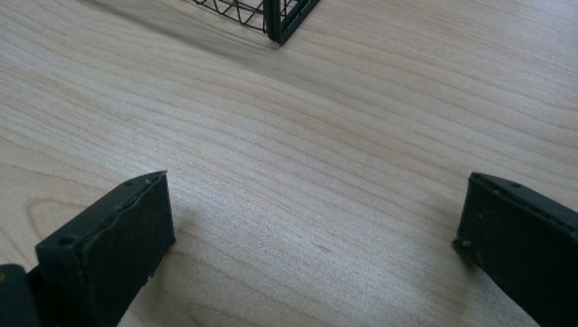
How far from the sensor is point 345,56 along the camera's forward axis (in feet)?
0.550

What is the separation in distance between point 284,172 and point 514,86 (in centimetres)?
13.4

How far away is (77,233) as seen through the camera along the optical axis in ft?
0.186

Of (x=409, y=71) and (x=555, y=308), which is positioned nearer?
(x=555, y=308)

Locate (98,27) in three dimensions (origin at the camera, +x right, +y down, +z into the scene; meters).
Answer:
(-0.114, -0.081, 0.177)

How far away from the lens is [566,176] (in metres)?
0.135

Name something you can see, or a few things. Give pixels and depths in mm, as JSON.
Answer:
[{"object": "basket", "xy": [276, 17], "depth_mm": 155}]

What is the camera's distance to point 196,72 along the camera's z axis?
0.529 ft

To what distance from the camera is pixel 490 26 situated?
17.9cm

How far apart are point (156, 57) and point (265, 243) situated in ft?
0.398

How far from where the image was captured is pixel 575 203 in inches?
5.08

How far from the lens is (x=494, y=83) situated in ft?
0.523

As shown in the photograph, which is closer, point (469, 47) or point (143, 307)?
point (143, 307)

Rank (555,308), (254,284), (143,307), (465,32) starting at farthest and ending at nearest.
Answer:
(465,32)
(254,284)
(143,307)
(555,308)

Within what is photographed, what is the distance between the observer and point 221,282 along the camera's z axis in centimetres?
11.4

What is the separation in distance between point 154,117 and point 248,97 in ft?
0.158

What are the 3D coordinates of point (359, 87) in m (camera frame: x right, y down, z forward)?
(0.038, -0.040, 0.157)

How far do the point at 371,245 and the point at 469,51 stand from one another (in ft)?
0.431
